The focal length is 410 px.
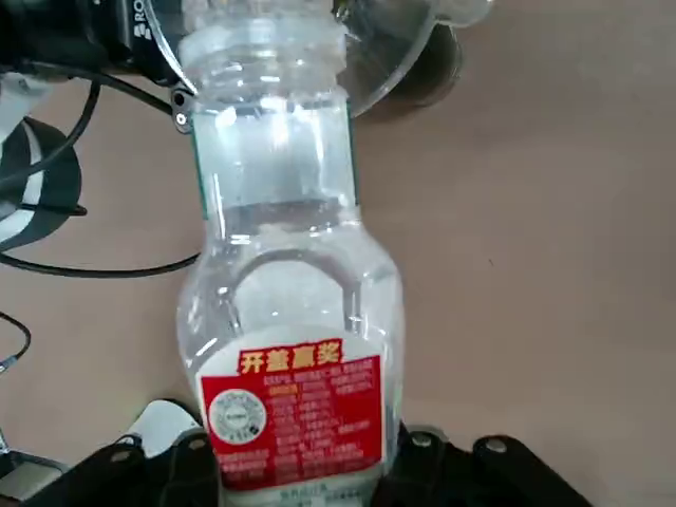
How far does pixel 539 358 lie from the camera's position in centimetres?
53.3

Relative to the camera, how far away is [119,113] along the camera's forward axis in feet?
2.03

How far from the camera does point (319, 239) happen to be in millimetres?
106

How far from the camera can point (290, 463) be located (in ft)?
0.32

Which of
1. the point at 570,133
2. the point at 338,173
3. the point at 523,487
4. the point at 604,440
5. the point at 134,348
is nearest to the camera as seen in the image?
the point at 523,487

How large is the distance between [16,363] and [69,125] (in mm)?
615

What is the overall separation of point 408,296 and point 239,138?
484 millimetres

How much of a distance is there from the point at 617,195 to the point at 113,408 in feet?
3.20

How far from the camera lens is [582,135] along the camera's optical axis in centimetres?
44.0

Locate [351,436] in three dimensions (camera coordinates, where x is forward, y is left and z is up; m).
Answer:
(0.098, -0.003, -0.044)

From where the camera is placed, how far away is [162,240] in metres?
0.67

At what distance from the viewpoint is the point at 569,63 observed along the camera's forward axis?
0.42m

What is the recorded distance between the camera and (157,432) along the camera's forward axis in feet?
2.38

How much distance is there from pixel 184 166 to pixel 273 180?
1.851ft

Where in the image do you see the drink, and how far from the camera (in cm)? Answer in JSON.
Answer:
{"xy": [287, 318], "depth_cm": 9.6}

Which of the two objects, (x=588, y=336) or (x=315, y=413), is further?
(x=588, y=336)

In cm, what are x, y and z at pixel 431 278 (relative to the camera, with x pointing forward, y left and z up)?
(54.6, -12.3, -3.1)

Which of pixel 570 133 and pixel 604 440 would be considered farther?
pixel 604 440
